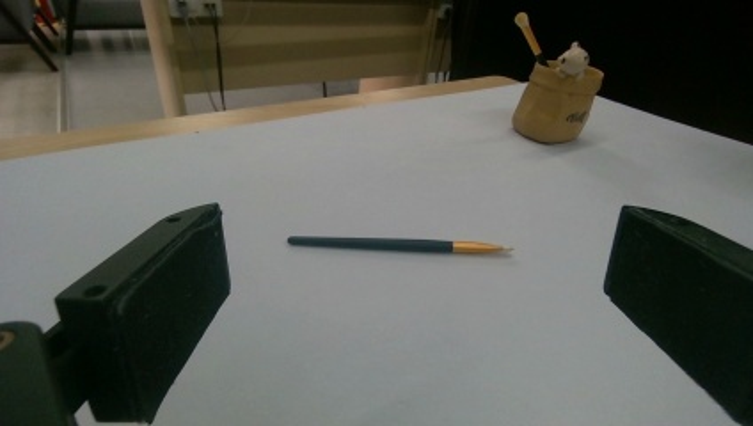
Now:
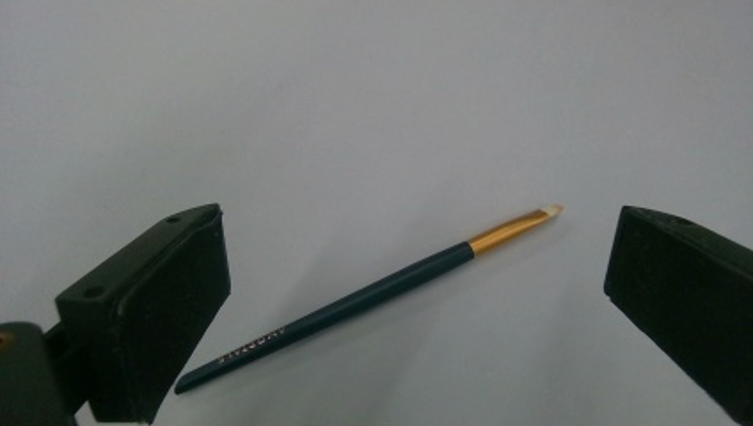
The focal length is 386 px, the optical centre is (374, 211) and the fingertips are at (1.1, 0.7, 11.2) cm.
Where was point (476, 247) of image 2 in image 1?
[454, 246]
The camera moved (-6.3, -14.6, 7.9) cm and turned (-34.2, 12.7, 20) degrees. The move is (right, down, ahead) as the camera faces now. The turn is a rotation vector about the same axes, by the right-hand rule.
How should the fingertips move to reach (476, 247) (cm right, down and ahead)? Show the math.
Same point in image 1: (454, 246)
Lens distortion: small
Without the rotation = (454, 246) rotated by (34.2, -12.7, -20) degrees = (335, -16)
Parallax in y = -16 - 247 = -263 px
Pixels from centre = -16 - 211 = -227 px
Depth = (focal length * move down - pixels from centre * move ahead) / parallax = (386 * (-14.6) - (-227) * 7.9) / (-263) = (-5635.6 - (-1793.3)) / (-263) = -3842.3 / (-263) = 14.6 cm
Right of the camera = (x - centre x) * depth / focal length = (476 - 374) * 14.6 / 386 = 3.9 cm
Down from the camera = (y - centre y) * depth / focal length = (247 - 211) * 14.6 / 386 = 1.4 cm
From the fingertips = (right, down, depth) - fingertips = (3.9, 1.4, 14.6) - (1.1, 0.7, 11.2) = (2.8, 0.7, 3.4) cm
Between the fingers? no
